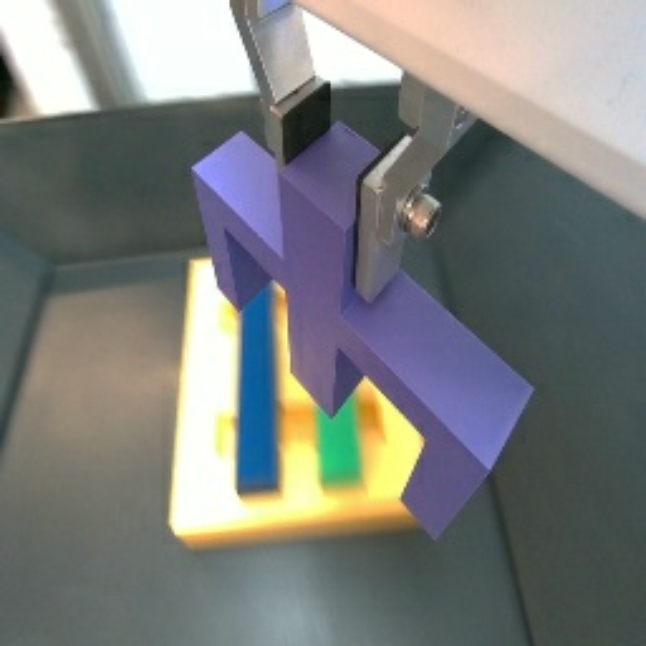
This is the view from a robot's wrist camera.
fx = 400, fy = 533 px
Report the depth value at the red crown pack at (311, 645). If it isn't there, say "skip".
skip
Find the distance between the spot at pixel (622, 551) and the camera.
Roughly 0.299 metres from the viewpoint.
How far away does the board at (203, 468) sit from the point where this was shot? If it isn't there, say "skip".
0.362 metres from the camera.
